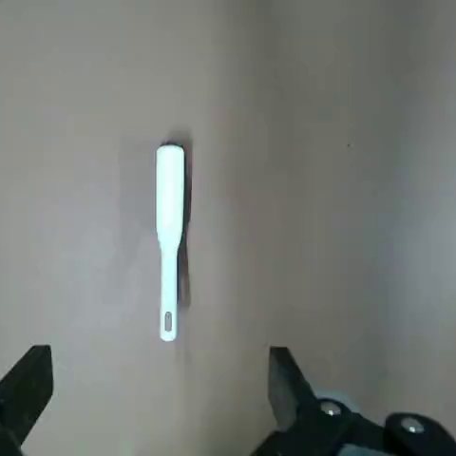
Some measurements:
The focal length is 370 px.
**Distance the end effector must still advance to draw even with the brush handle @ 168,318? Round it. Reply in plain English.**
The forward distance from the fingertips along the approach axis to the brush handle @ 168,318 is 0.36 metres.

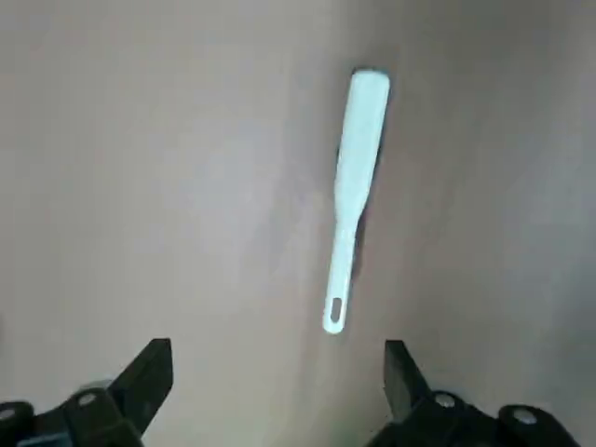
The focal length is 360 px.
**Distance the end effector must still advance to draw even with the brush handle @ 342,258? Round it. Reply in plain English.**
The forward distance from the fingertips along the approach axis to the brush handle @ 342,258 is 0.25 metres.

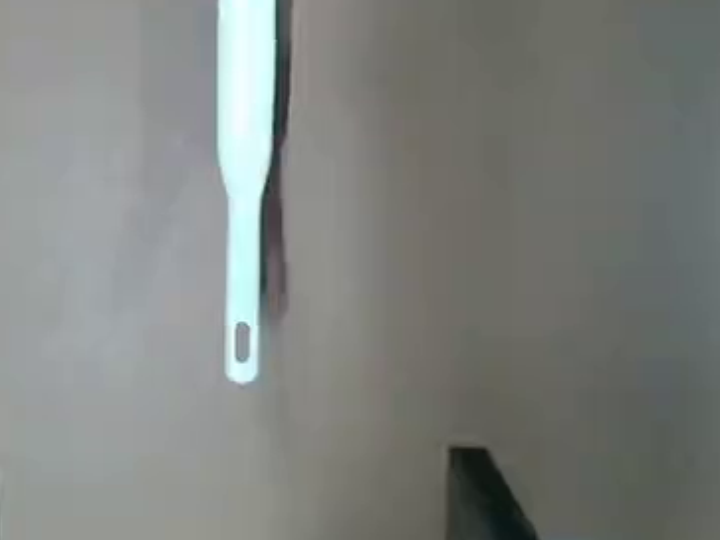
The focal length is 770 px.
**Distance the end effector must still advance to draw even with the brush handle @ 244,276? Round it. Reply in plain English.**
The forward distance from the fingertips along the approach axis to the brush handle @ 244,276 is 0.38 metres.

